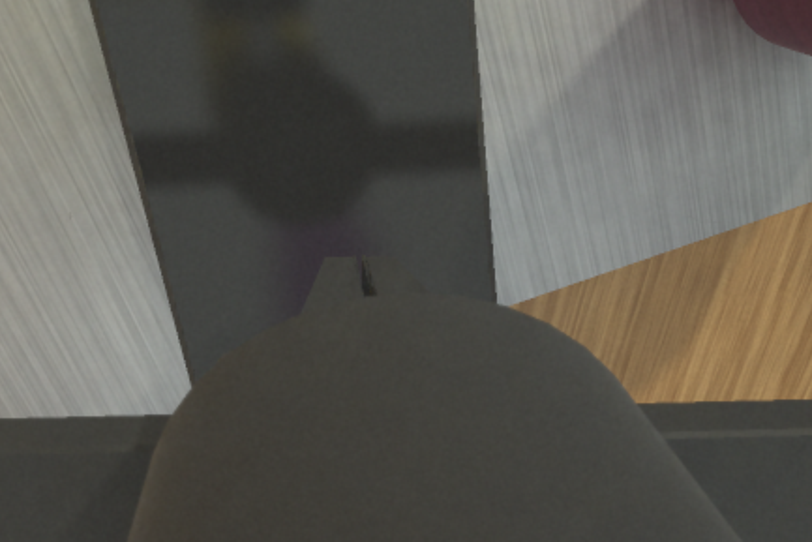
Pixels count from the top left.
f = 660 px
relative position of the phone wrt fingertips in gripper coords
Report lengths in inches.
0.5 inches left / 1.7 inches up / 1.2 inches forward.

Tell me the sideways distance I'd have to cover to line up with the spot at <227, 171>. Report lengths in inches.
1.0 inches left.

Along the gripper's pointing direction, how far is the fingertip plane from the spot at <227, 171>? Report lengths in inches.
1.1 inches.

